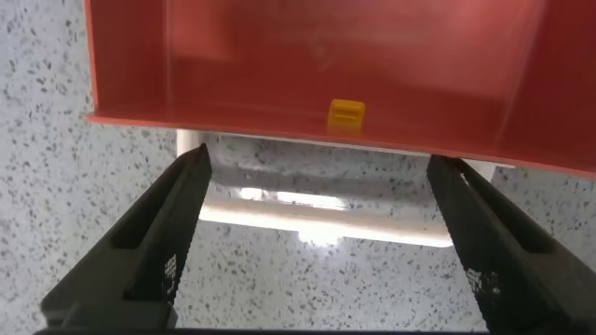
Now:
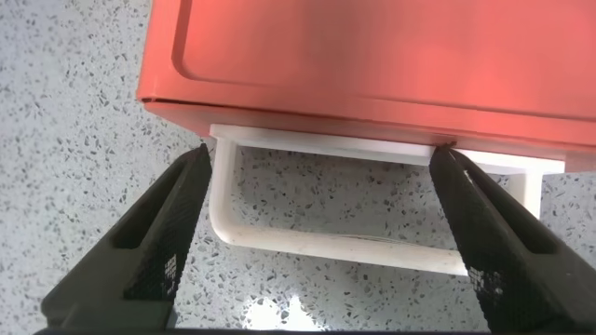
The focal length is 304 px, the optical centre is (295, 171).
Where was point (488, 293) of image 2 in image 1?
on the gripper
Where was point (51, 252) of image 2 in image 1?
out of view
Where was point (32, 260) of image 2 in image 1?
out of view
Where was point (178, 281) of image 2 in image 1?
on the gripper
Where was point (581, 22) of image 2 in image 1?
out of view
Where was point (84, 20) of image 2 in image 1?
out of view
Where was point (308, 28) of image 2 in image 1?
out of view
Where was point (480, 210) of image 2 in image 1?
on the gripper
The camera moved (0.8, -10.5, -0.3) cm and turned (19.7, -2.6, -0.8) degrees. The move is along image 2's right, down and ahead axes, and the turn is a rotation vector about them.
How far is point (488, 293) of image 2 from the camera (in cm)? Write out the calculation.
Match in image 1: it moves with the camera, so can't triangulate
Depth by eye ≈ 8.5 cm
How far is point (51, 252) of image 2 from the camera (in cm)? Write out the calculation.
Match in image 1: out of view, so can't triangulate
Depth by eye ≈ 19.0 cm
